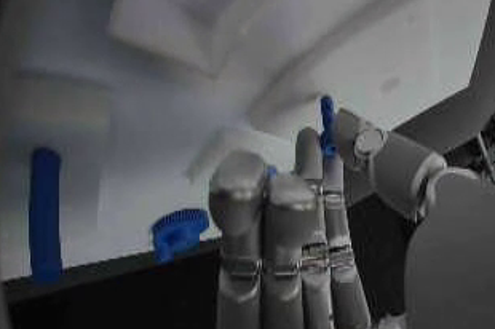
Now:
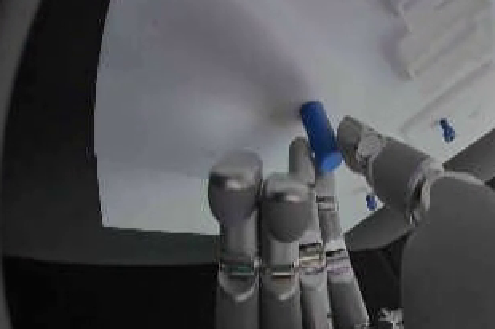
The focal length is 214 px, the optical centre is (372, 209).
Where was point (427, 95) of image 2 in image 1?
[269, 52]
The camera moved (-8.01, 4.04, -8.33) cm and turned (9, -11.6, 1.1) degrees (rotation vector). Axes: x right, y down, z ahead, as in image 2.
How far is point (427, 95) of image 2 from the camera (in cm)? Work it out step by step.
In image 1: (269, 52)
Lens distortion: too large to triangulate
Estimated depth ≈ 18.2 cm
